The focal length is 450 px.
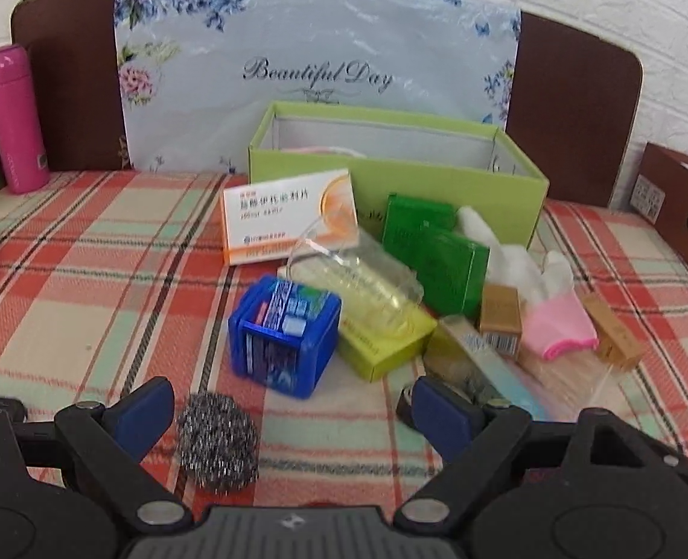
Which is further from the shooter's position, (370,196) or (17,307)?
(370,196)

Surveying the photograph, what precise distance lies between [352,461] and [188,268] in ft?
0.716

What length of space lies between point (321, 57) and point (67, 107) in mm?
333

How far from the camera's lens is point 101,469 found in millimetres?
66

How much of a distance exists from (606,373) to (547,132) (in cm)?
34.5

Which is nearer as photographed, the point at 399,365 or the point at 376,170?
the point at 399,365

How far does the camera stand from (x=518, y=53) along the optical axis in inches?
18.50

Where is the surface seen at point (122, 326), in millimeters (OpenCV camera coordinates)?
(-164, 36, 306)

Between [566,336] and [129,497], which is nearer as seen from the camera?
[129,497]

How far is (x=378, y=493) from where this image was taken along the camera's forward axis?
0.749ft

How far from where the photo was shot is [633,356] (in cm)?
31.1

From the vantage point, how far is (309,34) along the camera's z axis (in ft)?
1.469

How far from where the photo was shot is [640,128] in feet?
1.791

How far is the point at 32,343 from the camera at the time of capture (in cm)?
27.3

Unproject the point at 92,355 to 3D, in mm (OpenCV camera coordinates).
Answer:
(-176, 55, 279)

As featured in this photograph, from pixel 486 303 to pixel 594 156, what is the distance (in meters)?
0.384

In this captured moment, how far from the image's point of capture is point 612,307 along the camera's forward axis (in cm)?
39.4
